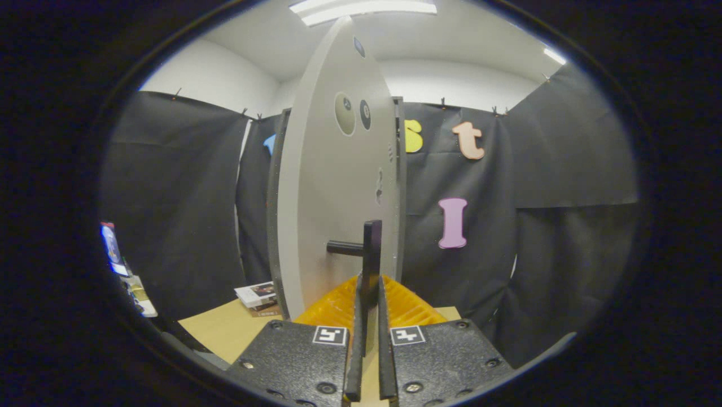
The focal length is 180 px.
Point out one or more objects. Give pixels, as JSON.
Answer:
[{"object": "grey shoe cabinet door", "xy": [332, 186]}]

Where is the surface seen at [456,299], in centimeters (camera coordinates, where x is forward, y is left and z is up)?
(79.9, -55.2, -63.6)

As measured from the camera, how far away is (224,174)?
92.4 cm

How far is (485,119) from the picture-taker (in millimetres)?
817

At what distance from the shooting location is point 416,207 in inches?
36.49

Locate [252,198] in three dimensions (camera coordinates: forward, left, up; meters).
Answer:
(1.035, 0.713, 0.042)

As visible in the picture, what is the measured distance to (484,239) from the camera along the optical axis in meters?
0.797

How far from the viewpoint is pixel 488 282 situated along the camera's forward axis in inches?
29.51

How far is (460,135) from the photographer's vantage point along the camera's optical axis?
33.95 inches

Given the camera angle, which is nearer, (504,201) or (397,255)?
(397,255)

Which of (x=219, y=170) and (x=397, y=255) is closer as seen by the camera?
(x=397, y=255)

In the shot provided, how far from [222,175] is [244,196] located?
0.774ft

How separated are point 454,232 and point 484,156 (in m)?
0.526

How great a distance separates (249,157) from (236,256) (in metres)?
0.784

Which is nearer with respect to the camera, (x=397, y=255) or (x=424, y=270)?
(x=397, y=255)

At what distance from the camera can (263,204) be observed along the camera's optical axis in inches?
40.59

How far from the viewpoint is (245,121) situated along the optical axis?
1.023m

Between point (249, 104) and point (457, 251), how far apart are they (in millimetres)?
2162
